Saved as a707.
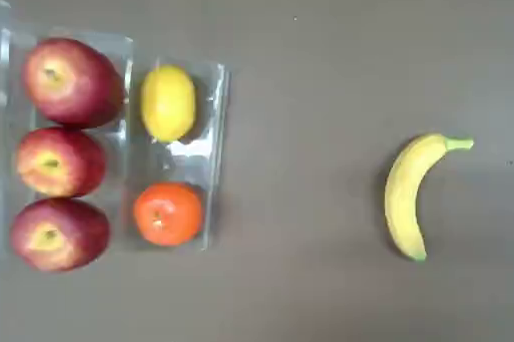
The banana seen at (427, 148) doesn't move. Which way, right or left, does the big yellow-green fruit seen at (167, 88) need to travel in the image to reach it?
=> Right
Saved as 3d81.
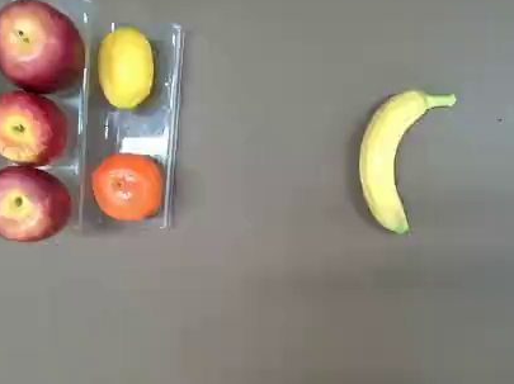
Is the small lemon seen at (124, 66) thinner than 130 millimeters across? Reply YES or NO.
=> YES
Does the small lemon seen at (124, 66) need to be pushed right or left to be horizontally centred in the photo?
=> Right
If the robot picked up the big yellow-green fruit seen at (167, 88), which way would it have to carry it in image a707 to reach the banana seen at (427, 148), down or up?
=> Down
